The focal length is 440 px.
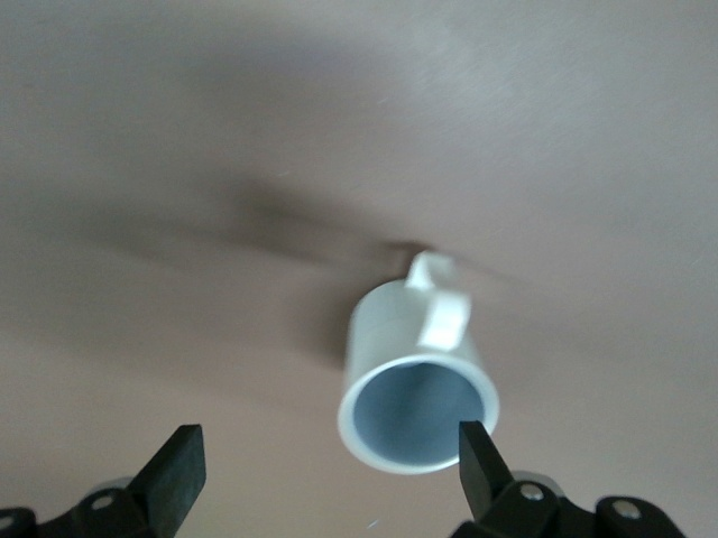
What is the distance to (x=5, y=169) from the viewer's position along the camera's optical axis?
10.69 inches

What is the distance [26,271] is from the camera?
0.30 m

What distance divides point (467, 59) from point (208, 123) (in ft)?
0.51

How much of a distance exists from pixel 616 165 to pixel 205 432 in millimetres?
364

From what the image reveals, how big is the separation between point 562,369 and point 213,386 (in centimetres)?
27.1

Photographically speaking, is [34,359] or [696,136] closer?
[696,136]

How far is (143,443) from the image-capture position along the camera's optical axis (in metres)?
0.37

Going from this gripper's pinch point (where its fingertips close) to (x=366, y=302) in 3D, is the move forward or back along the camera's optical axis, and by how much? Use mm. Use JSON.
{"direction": "forward", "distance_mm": 134}

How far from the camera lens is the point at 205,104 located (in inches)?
9.96

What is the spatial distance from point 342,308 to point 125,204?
0.16 m

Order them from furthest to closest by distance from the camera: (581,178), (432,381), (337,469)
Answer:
(337,469), (432,381), (581,178)

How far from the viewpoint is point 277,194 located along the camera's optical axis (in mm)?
275

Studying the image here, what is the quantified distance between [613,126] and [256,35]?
0.694 ft

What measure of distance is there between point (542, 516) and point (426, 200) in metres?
0.20

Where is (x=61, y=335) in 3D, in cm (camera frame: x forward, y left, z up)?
(32.5, 22.7, -4.9)

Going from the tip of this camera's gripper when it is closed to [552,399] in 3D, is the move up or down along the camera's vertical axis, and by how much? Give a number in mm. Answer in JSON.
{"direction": "down", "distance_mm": 43}

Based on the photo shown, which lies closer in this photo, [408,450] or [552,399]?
[408,450]

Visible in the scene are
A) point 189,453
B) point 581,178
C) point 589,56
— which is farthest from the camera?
point 581,178

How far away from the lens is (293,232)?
0.29 meters

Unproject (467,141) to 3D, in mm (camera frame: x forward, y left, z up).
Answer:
(259, -63, 77)

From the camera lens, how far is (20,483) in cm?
39.4

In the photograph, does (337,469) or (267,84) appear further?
(337,469)

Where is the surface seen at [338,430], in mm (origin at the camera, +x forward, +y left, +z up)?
(361, 20, -134)

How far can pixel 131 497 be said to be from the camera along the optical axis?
4.28 inches

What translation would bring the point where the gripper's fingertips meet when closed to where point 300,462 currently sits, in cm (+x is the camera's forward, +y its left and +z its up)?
(21.3, 4.3, -10.7)

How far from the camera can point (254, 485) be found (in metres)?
0.39

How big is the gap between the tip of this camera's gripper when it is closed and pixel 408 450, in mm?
121
